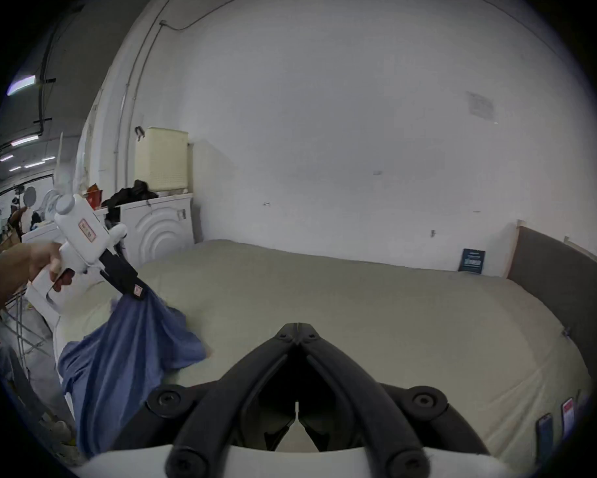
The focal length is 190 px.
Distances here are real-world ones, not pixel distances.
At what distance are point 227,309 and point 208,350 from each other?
0.172 metres

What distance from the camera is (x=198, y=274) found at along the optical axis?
729mm

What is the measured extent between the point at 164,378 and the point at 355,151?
3.688 ft

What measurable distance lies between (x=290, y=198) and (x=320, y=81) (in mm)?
732

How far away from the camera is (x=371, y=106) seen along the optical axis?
761 millimetres

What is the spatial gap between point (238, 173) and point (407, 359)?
126.0 cm

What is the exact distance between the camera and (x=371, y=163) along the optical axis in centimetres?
85.0

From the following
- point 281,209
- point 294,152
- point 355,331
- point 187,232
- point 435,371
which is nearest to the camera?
point 435,371

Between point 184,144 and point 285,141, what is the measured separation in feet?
2.673

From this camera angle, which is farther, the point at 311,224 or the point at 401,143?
the point at 311,224

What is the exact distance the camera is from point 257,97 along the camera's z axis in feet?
3.120

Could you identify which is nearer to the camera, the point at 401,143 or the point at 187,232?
the point at 401,143

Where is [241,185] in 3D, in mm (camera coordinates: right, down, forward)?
(-376, -348, 1148)

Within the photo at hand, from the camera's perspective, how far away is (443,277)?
2.325ft

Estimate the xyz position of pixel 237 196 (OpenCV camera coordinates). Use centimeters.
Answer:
(-40.7, -28.7, 117.6)

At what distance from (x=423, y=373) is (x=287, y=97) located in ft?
4.385

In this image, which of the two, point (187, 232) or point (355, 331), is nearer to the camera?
point (355, 331)

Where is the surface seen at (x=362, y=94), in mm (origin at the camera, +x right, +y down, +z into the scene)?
(336, -774, 757)

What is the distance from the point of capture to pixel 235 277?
73.3 cm

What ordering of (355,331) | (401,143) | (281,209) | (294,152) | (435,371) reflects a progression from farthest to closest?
1. (281,209)
2. (294,152)
3. (401,143)
4. (355,331)
5. (435,371)

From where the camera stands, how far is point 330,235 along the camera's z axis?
1021 mm

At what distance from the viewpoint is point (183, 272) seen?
2.399 ft

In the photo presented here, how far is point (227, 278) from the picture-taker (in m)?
0.719
